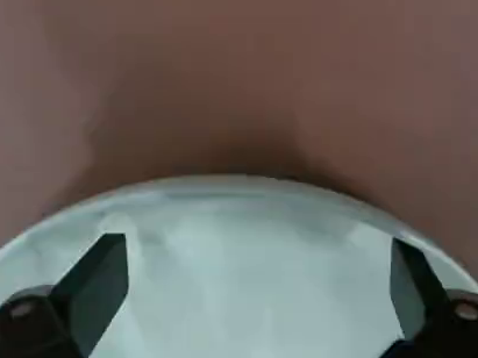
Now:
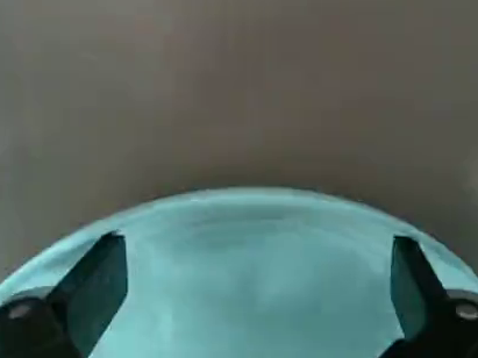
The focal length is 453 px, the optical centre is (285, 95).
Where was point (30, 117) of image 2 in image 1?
out of view
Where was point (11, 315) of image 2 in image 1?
on the gripper
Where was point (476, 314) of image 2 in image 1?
on the gripper
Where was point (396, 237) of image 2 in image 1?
on the gripper
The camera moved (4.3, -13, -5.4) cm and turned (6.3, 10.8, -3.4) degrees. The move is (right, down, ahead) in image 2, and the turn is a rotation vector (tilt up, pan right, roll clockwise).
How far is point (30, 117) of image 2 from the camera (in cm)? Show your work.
In image 1: out of view, so can't triangulate
Estimated depth ≈ 13.0 cm
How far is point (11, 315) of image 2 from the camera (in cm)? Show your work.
In image 1: it moves with the camera, so can't triangulate
Estimated depth ≈ 9.4 cm
